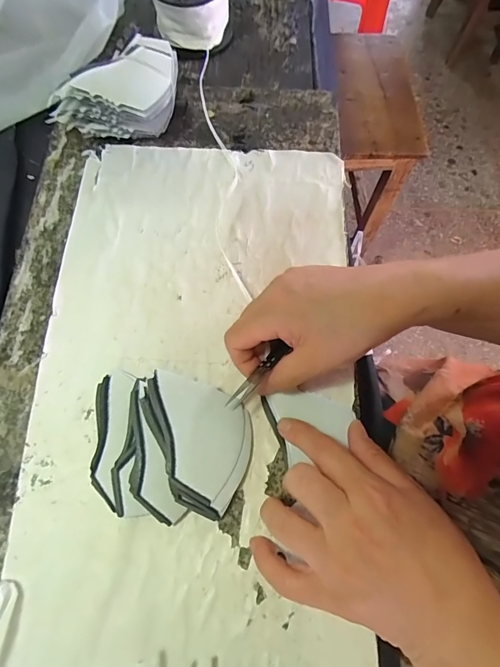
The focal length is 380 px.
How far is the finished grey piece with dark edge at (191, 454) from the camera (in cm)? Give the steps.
Edges: (196, 381), (196, 513)
Real size ≈ 9.7 cm
Size in pixels = 513 − 381 = 132 px
Depth = focal length × real size ÷ size in pixels = 380 × 9.7 ÷ 132 = 27.9 cm
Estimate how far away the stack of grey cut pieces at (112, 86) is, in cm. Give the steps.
Edges: (51, 97), (175, 97)
Real size ≈ 12.2 cm
Size in pixels = 175 − 51 = 124 px
Depth = focal length × real size ÷ size in pixels = 380 × 12.2 ÷ 124 = 37.4 cm
